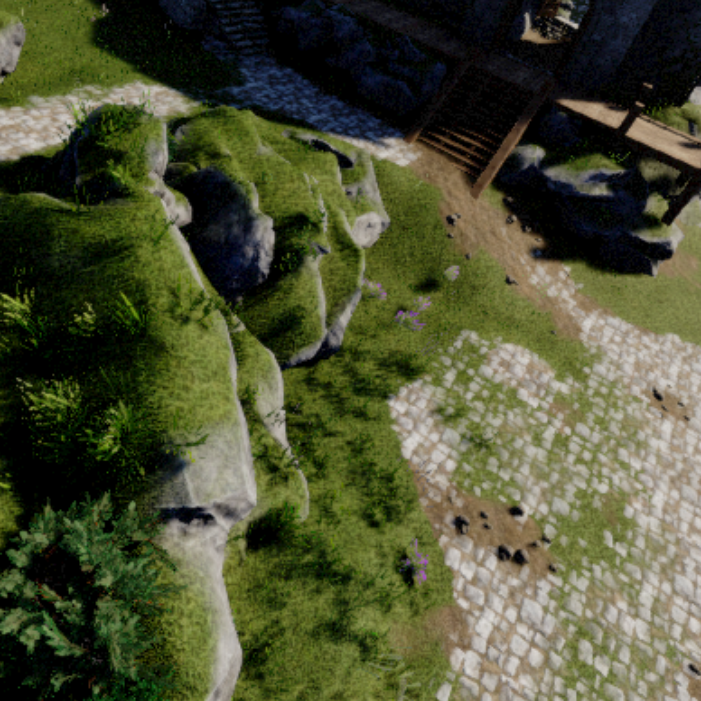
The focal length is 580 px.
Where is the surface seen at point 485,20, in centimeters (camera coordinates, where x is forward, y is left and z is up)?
(2291, -531, 1325)

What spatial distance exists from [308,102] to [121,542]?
1736 cm

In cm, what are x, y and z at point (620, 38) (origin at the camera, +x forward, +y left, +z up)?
(2142, -975, 1142)

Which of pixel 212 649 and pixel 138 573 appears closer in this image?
pixel 138 573

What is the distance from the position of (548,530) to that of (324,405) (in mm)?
5515

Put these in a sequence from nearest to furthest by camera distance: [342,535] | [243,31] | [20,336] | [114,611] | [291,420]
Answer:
[114,611]
[20,336]
[342,535]
[291,420]
[243,31]

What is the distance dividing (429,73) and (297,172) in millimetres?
9227

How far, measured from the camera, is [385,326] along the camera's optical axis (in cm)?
1623

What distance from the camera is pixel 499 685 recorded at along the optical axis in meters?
10.7

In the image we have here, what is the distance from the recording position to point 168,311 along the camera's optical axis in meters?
9.03

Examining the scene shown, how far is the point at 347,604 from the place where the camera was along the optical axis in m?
10.3

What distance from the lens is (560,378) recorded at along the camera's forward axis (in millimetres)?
17010

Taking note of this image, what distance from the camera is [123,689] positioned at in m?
6.76

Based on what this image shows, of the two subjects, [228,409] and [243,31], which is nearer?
[228,409]

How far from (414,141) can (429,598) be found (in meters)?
15.1

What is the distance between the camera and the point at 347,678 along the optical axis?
9596 millimetres

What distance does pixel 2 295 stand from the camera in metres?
8.53

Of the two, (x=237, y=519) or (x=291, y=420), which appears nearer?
(x=237, y=519)

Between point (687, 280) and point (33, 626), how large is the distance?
23.8 meters

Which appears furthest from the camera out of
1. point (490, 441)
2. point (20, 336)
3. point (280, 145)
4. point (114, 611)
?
point (280, 145)

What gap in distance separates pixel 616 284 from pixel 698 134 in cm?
780

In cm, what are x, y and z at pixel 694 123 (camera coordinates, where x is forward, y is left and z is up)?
(2362, -1338, 899)

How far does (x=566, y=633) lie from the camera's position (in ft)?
38.9
